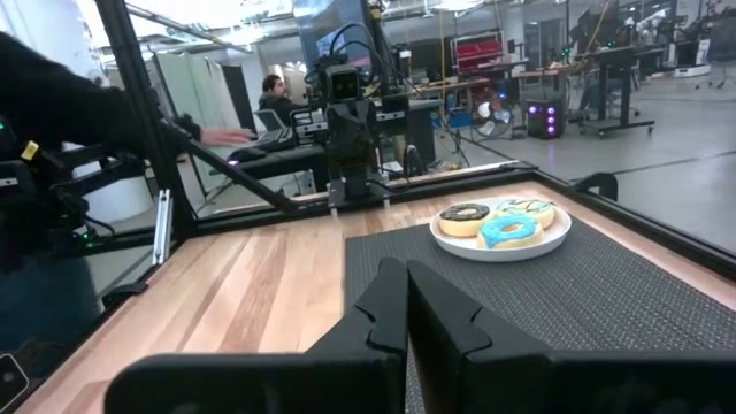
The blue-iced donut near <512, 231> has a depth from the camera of 481 mm.
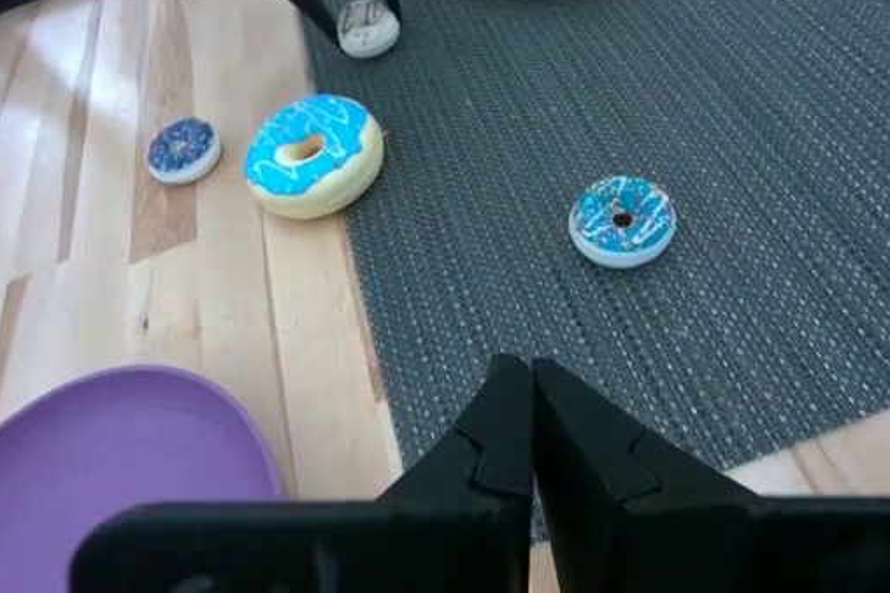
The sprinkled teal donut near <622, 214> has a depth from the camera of 271 mm.
